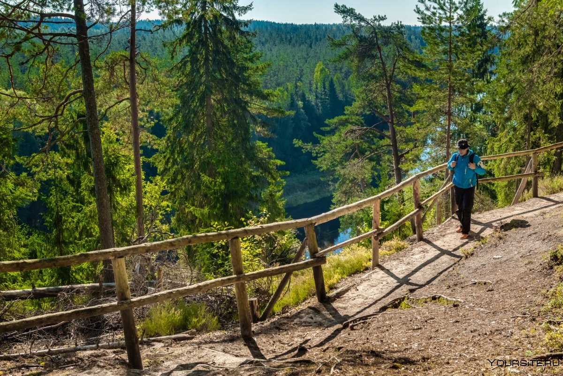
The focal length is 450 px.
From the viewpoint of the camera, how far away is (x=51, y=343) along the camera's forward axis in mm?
4902

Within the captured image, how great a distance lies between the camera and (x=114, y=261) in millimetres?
4477

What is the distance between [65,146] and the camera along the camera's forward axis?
52.7ft

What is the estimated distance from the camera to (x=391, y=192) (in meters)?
7.97

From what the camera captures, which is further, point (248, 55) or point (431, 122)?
point (248, 55)

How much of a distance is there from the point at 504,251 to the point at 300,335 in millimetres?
3643

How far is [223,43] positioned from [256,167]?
6592mm

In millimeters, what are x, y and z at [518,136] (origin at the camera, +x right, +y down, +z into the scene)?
(10728, -2313, 20359)

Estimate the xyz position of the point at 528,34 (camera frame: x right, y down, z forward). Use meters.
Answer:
(10.25, -6.36, 18.72)

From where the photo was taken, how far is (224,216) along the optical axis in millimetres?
19953

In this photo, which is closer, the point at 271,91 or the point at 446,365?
the point at 446,365

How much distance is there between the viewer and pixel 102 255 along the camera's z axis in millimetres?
4371

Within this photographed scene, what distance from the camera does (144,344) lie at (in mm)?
5539

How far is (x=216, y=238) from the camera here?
511 cm

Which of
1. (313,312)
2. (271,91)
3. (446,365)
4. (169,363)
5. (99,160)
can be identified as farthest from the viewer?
(271,91)

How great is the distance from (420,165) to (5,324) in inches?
921

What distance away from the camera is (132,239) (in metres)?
21.0

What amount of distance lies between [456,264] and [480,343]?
3.50m

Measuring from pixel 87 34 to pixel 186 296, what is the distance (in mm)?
6774

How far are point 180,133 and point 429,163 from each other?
13496mm

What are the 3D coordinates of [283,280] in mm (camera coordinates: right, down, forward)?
(23, 1282, 6242)

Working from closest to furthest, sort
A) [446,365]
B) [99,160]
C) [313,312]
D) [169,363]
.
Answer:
[446,365], [169,363], [313,312], [99,160]

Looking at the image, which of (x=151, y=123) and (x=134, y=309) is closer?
(x=134, y=309)
